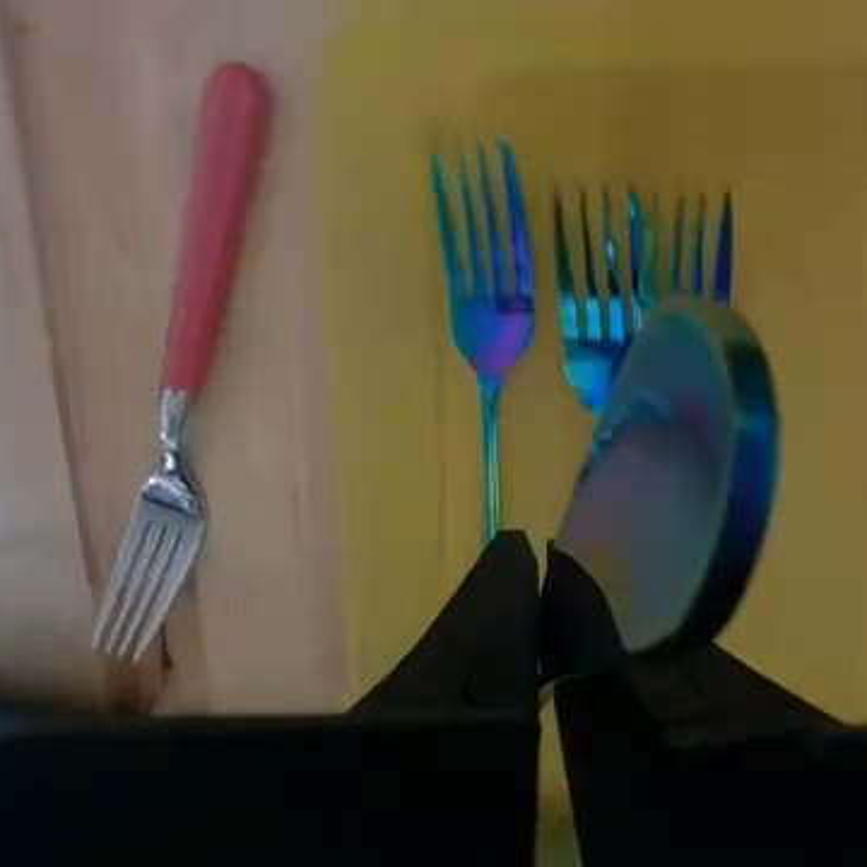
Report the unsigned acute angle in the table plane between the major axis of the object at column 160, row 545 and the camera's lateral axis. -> Approx. 71°
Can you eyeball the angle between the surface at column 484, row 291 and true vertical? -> Approx. 80°
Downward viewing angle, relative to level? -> Approx. 67°
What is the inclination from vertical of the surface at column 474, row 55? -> Approx. 89°
